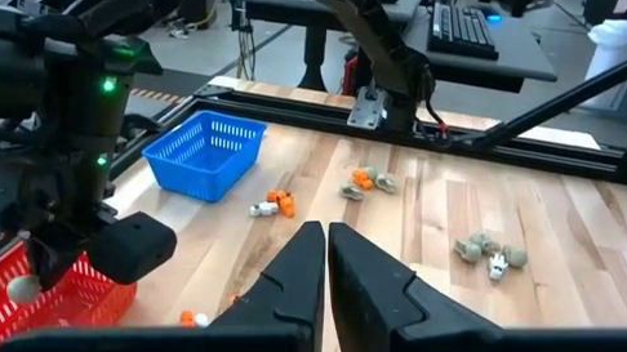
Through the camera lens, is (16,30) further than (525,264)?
No

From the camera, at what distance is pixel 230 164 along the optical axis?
0.537 metres

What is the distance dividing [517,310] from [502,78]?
0.652m

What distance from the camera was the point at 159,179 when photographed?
1.781 feet

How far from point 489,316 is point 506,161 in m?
0.337

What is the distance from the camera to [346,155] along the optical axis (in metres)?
0.674

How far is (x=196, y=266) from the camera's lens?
445mm

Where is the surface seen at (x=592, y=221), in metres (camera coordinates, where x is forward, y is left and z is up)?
(0.575, -0.370, -0.060)

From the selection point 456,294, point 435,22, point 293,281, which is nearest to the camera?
point 293,281

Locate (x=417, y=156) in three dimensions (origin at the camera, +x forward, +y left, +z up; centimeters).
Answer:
(68.8, -16.7, 3.2)

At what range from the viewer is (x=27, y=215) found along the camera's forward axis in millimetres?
248

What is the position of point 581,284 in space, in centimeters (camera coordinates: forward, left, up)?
(47.4, -29.2, -11.9)

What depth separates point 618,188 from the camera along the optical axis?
0.651 metres

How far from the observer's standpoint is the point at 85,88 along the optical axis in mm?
261

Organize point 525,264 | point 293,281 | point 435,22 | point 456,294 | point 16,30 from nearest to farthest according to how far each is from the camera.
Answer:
point 293,281 → point 16,30 → point 456,294 → point 525,264 → point 435,22

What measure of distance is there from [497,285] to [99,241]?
15.55 inches

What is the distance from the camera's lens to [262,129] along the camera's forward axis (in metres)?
0.599

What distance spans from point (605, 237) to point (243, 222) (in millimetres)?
457

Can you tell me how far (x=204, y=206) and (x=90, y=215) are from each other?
8.99 inches

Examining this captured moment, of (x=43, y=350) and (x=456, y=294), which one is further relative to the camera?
(x=456, y=294)

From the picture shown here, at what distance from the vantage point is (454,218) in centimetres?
55.5

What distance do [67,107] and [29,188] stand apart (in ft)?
0.187

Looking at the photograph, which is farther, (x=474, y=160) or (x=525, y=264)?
(x=474, y=160)
